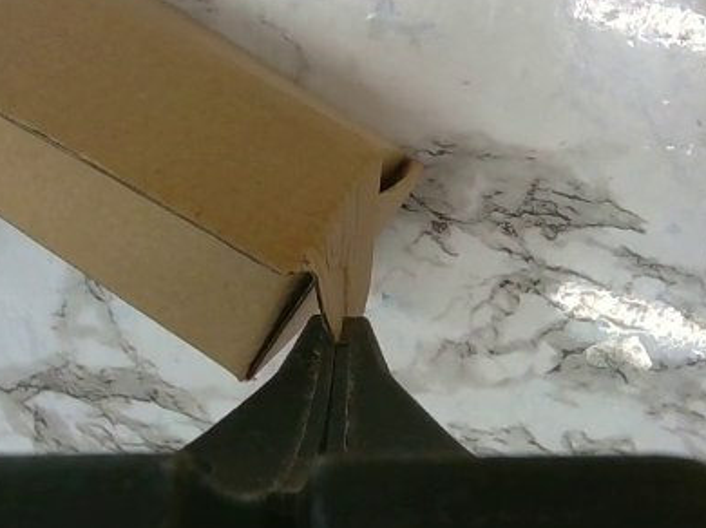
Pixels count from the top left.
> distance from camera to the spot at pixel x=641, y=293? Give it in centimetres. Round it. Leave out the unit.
24
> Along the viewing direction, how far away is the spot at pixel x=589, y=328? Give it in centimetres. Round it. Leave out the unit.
24
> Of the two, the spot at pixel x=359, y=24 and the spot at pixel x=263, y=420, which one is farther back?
spot at pixel x=359, y=24
